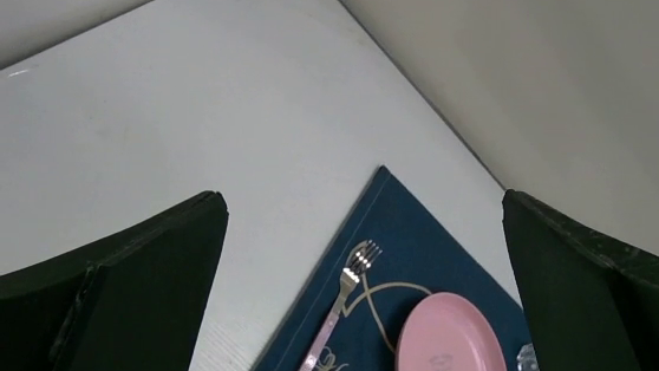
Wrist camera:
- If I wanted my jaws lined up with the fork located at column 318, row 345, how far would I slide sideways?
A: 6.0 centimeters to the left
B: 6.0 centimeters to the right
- A
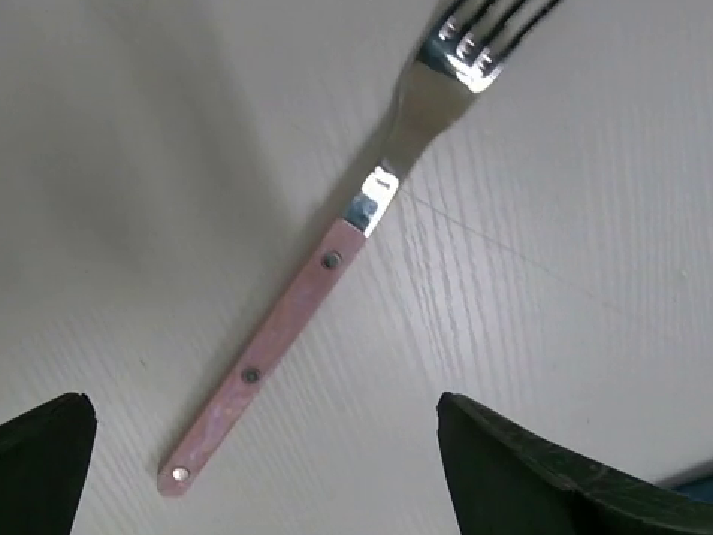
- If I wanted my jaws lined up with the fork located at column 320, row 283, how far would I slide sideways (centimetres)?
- 1.7 centimeters to the right.
